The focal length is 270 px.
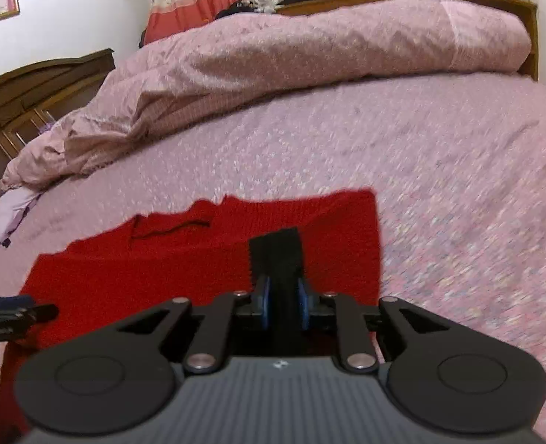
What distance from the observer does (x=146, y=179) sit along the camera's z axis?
1.488ft

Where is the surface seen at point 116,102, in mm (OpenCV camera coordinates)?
(-434, -323, 610)

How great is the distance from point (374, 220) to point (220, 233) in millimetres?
135

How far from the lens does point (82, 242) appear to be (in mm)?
315

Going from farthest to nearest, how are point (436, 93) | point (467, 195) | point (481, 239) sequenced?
point (436, 93) → point (467, 195) → point (481, 239)

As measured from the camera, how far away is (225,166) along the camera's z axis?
38.9 cm

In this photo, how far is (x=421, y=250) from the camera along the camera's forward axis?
182 millimetres

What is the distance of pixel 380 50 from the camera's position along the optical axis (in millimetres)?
456

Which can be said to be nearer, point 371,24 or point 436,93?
point 436,93

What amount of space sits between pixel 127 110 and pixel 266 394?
2.442 feet

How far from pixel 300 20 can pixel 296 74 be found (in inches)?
6.05

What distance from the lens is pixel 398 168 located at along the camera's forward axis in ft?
0.861

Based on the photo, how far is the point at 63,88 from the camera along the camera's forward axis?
1.230 m

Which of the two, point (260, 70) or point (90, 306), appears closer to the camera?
point (90, 306)

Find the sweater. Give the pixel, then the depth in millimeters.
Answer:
[167, 268], 217 millimeters

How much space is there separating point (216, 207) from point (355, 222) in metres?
0.158

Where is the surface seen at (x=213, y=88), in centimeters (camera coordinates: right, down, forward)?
(-13.0, -29.0, 53.6)

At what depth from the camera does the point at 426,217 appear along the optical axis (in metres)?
0.202
